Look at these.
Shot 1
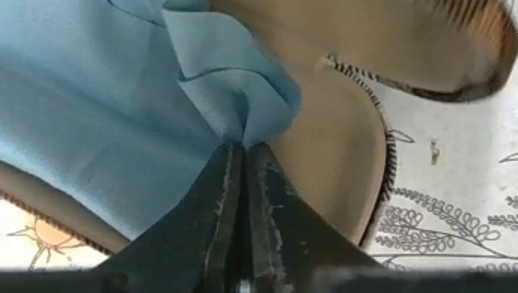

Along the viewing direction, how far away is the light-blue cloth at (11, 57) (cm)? Roughly 14.9 centimetres.
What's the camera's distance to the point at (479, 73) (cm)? Roughly 14.3 centimetres.
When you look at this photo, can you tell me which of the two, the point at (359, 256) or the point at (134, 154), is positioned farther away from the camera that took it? The point at (134, 154).
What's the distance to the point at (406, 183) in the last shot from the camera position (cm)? Roughly 16.1 centimetres.
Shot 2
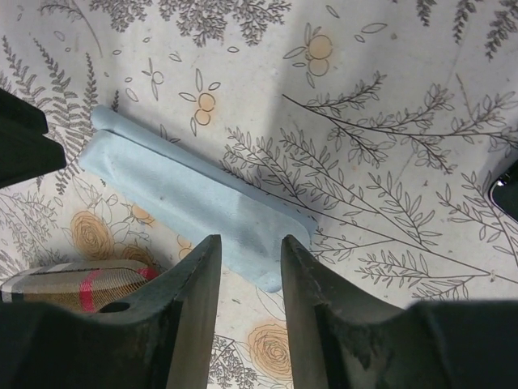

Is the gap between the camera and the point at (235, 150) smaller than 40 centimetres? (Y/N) Y.
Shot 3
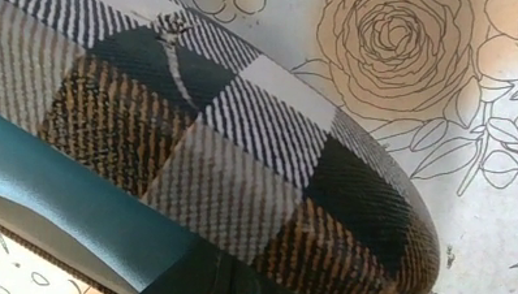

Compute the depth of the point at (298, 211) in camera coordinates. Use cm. Roughly 8.3 centimetres.
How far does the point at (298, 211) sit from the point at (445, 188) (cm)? Roughly 7.5 centimetres.
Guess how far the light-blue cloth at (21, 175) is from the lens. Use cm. Roughly 13.8 centimetres.
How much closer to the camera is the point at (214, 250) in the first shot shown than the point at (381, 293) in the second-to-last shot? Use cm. 8.0 centimetres.
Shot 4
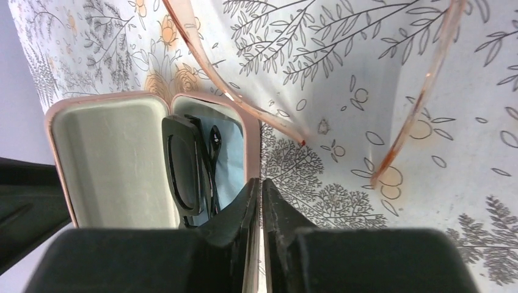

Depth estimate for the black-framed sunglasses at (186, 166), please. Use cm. Roughly 16.8 centimetres.
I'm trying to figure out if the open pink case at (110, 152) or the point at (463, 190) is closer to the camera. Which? The point at (463, 190).
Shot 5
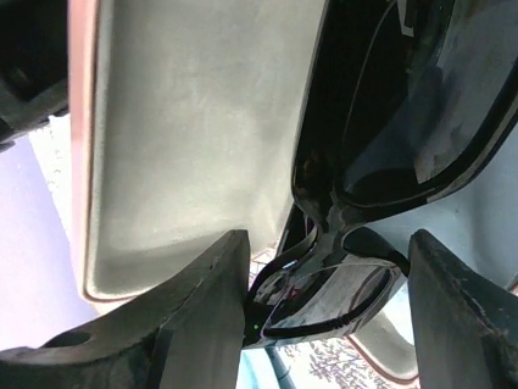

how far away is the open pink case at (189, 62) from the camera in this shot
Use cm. Roughly 12.1 centimetres.
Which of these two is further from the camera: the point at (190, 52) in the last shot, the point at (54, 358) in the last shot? The point at (190, 52) in the last shot.
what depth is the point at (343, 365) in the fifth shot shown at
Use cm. Roughly 22.6 centimetres.
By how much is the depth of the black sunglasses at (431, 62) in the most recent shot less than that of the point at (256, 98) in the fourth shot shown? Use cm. 4.4 centimetres.
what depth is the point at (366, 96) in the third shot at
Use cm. Roughly 14.3 centimetres.
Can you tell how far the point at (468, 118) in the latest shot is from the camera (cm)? Roughly 11.3 centimetres.
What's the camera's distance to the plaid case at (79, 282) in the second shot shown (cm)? Roughly 20.5 centimetres.
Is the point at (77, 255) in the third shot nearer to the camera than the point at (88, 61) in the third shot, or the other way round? The point at (88, 61) in the third shot.
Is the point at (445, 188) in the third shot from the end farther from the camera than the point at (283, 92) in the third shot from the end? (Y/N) Y.
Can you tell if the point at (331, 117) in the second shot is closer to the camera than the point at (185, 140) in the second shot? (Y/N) Y.
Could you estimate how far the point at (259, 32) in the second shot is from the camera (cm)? Roughly 15.6 centimetres.
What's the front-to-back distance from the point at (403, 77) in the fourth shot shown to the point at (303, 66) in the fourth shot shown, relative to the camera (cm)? Roughly 2.5 centimetres.
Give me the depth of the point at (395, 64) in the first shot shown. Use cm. Roughly 14.3 centimetres.
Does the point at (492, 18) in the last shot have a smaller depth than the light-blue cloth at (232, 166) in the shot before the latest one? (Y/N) Y.
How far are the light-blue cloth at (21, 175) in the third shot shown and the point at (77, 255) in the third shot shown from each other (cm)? Roughly 2.8 centimetres.
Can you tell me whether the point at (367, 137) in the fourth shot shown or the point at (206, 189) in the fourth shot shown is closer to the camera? The point at (367, 137) in the fourth shot shown.
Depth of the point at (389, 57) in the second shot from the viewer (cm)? Roughly 13.9 centimetres.
